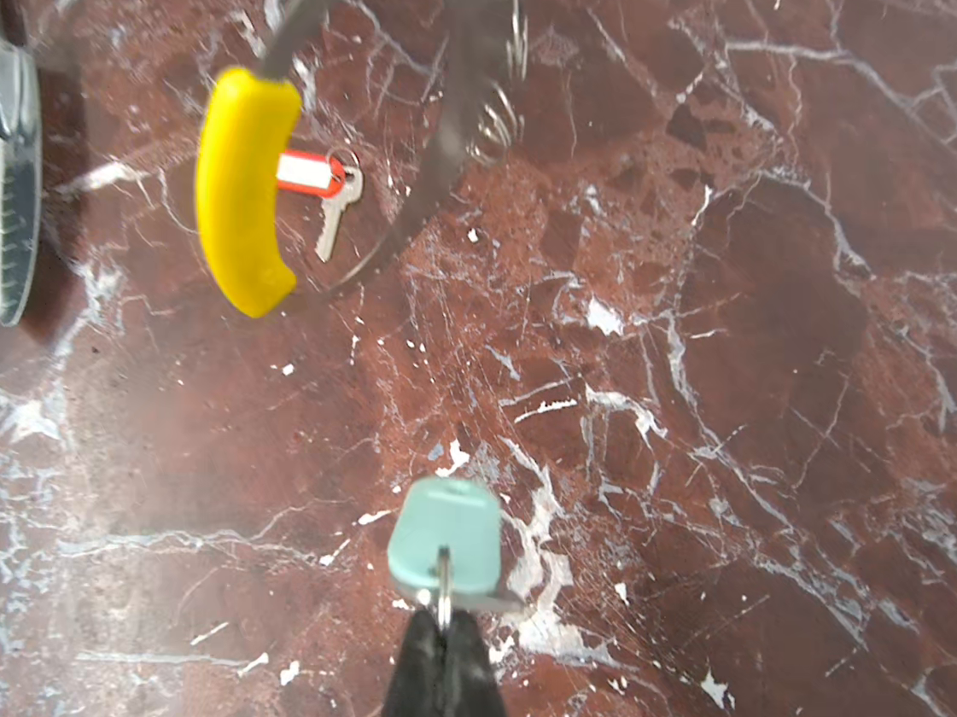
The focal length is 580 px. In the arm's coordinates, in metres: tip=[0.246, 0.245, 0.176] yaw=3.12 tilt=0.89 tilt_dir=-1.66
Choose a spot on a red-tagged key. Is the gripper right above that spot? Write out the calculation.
Red-tagged key: pixel (316, 173)
Going straight down, the gripper lands at: (398, 605)
Offset right in the picture ≈ -0.047 m
Offset up in the picture ≈ 0.195 m
Picture right, in the arm's axes = (cos(yaw), sin(yaw)) = (cos(3.12), sin(3.12)) = (-1.000, 0.022)
Picture up, in the arm's axes = (-sin(yaw), cos(yaw)) = (-0.022, -1.000)
Move = offset right × picture right + offset up × picture up = -0.047 × (-1.000, 0.022) + 0.195 × (-0.022, -1.000) = (0.043, -0.196) m
Target = tip + move = (0.246, 0.245) + (0.043, -0.196) = (0.289, 0.049) m
Distance to move = √(0.043² + (-0.196)²) = 0.201 m
Lined up (within 0.02 m)? 0.201 ≥ 0.02, so no
